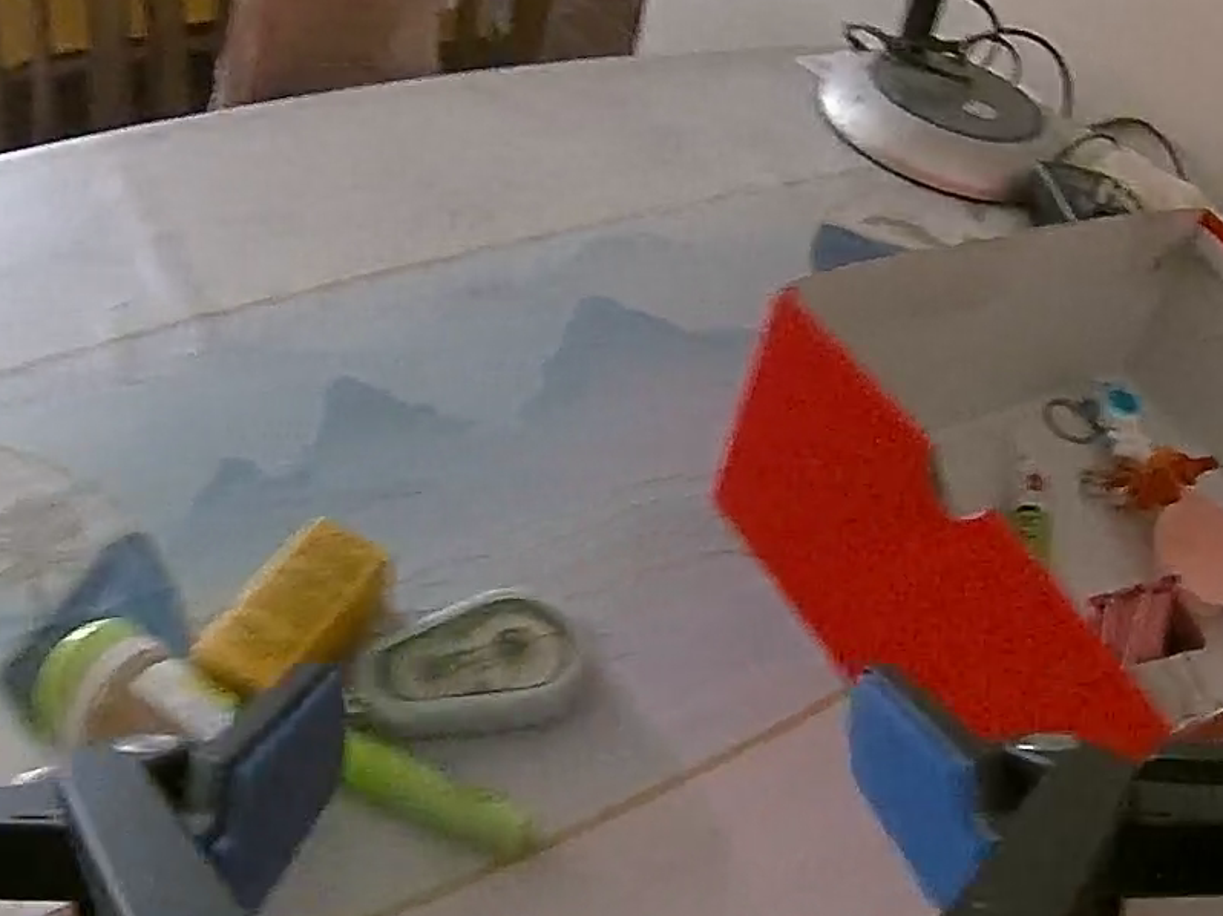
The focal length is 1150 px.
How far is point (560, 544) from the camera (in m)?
0.433
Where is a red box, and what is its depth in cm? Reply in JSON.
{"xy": [897, 570], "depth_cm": 36.7}
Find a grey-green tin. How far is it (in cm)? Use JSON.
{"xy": [478, 665], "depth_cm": 37.2}
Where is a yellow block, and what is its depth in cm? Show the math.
Position in the image: (295, 601)
Edge pixels: (253, 576), (342, 661)
Apparent size = sqrt((342 - 253)^2 + (661 - 576)^2) = 123 px
Physical size ≈ 4.0 cm
Distance from the camera = focal length * physical size / apparent size = 1150 * 4.0 / 123 = 37.4 cm
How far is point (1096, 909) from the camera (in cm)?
8.0
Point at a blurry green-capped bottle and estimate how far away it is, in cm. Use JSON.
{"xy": [103, 685], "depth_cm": 30.7}
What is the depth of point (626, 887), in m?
0.333
